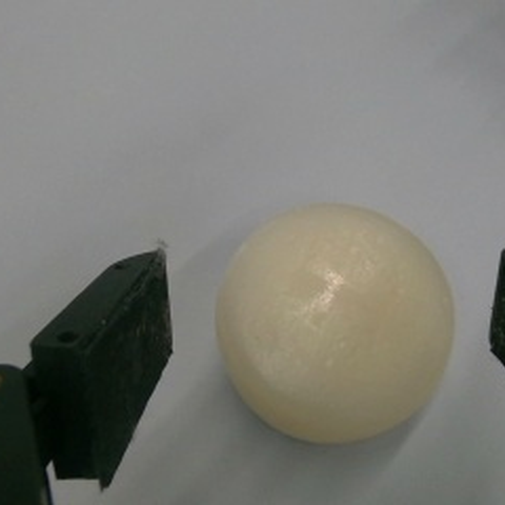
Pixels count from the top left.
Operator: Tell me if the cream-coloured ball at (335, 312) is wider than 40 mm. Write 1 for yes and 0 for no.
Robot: 1
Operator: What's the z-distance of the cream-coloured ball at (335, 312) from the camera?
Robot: 11.8 cm
